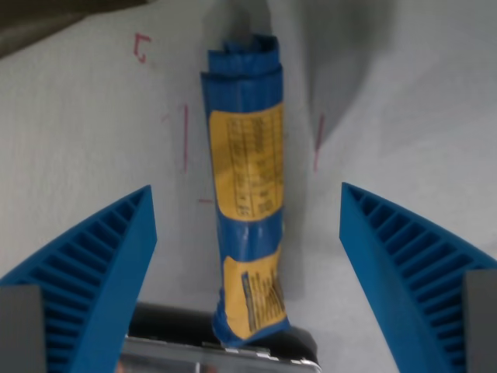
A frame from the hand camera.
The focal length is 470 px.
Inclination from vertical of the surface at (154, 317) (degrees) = 82
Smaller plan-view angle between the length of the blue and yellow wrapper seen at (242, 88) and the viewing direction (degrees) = 4
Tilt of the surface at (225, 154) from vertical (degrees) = 55
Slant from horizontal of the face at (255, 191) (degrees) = 8
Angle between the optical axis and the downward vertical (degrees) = 24
